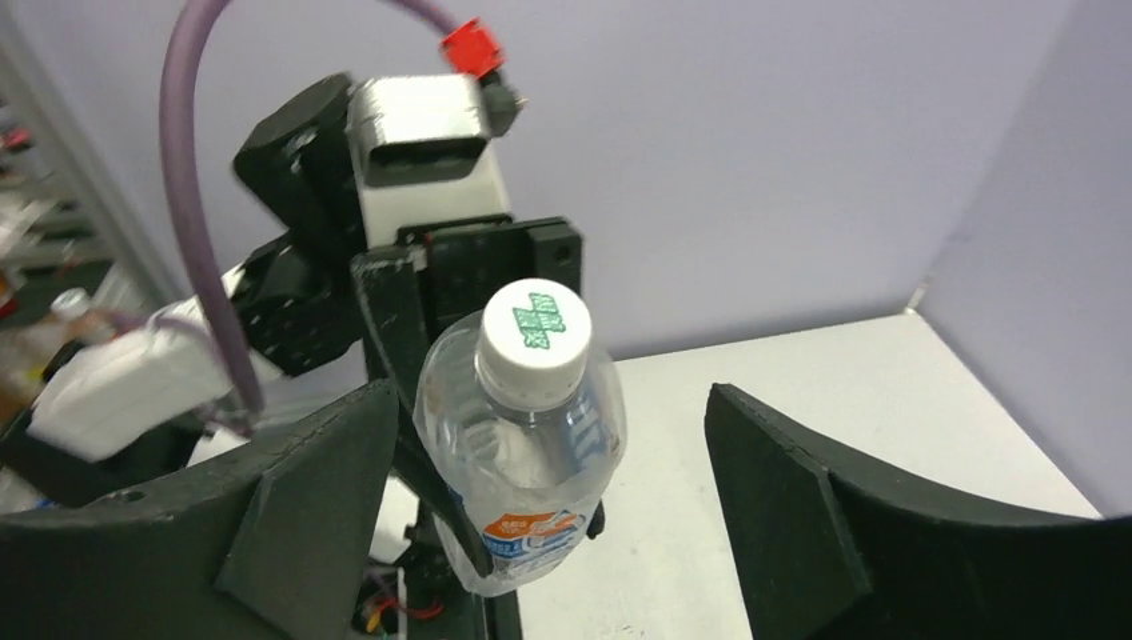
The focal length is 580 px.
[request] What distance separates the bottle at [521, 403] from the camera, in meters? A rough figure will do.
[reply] The bottle at [521, 403] sits about 0.16 meters away.
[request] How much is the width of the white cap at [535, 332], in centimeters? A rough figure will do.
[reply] Approximately 3 centimeters.
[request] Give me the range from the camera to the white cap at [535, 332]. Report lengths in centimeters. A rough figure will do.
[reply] Looks like 15 centimeters.
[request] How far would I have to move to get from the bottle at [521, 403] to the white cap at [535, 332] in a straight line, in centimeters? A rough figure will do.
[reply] Somewhere around 2 centimeters.
